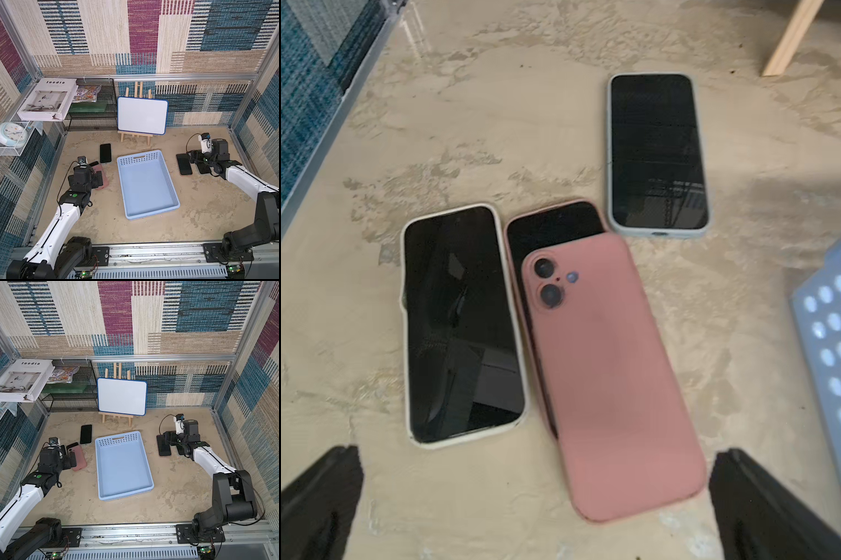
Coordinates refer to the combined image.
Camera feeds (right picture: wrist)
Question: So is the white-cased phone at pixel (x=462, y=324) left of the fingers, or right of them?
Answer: Left for the white-cased phone at pixel (x=462, y=324).

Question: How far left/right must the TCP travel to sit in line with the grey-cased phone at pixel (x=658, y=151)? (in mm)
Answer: About 91 millimetres right.

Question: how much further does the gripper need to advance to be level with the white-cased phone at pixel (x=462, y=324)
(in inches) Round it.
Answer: The white-cased phone at pixel (x=462, y=324): 5 inches.

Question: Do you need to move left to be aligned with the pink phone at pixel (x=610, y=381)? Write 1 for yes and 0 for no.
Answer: 0

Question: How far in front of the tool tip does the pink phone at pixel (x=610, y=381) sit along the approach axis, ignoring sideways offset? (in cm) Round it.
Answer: Around 10 centimetres to go.

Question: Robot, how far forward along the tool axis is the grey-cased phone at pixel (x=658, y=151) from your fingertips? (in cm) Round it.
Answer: Close to 23 centimetres.

